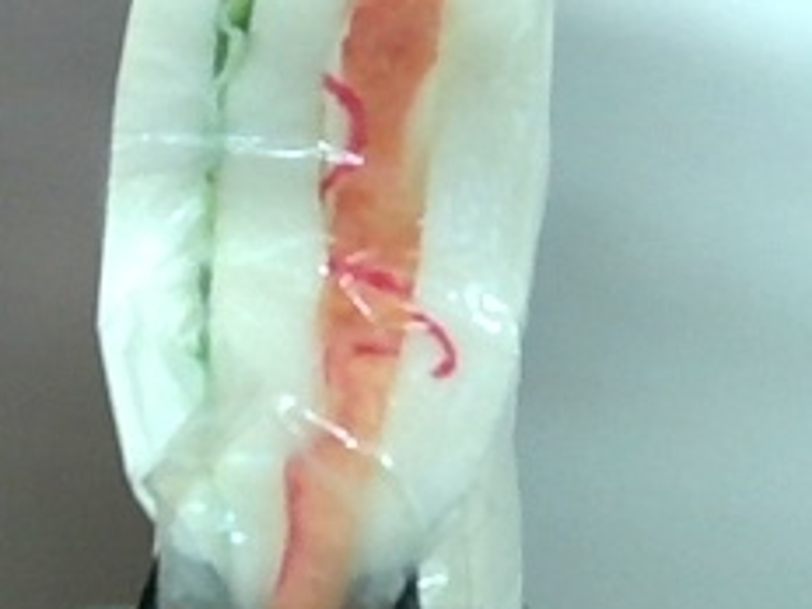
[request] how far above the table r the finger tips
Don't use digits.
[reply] Nineteen centimetres
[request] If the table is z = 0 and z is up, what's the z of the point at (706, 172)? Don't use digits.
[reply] Zero centimetres
